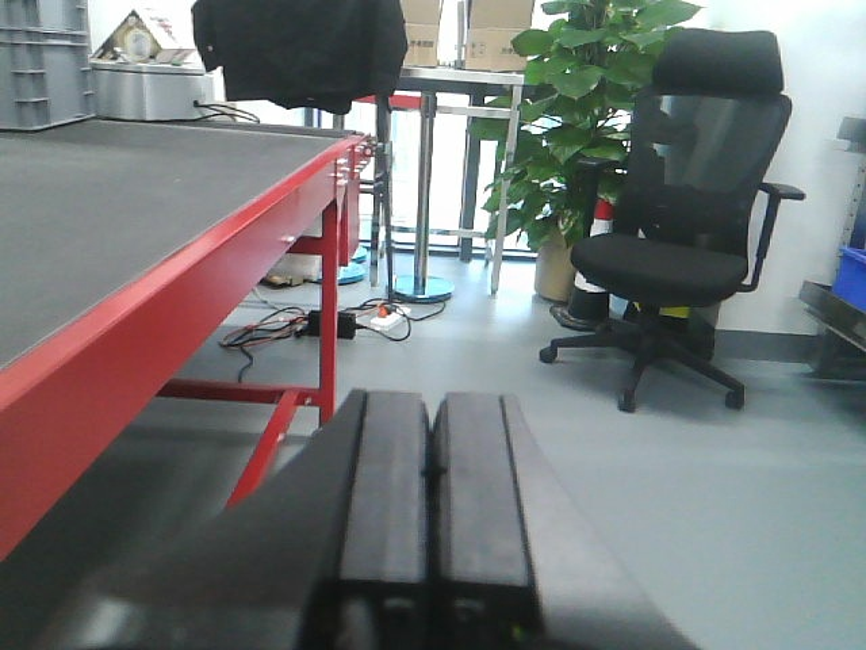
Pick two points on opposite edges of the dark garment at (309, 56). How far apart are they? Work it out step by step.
True span ≈ 56.5 cm
Edge pixels: (202, 56), (402, 56)
Span in pixels = 402 - 202 = 200 px
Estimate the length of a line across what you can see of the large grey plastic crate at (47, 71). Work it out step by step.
True span ≈ 21.3 cm
Edge pixels: (47, 31), (47, 126)
Span in pixels = 126 - 31 = 95 px
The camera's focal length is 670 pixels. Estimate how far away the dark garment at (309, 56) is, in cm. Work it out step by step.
Depth = focal length * true span / span in pixels = 670 * 56.5 / 200 = 189.3 cm
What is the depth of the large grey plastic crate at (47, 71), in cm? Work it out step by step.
Depth = focal length * true span / span in pixels = 670 * 21.3 / 95 = 150.2 cm
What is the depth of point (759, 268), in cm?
213.3
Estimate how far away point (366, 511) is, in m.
0.085
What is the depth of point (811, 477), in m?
1.773
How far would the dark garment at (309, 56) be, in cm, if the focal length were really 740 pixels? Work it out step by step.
Depth = focal length * true span / span in pixels = 740 * 56.5 / 200 = 209.1 cm
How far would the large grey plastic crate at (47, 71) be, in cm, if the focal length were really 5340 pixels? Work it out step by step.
Depth = focal length * true span / span in pixels = 5340 * 21.3 / 95 = 1197.3 cm
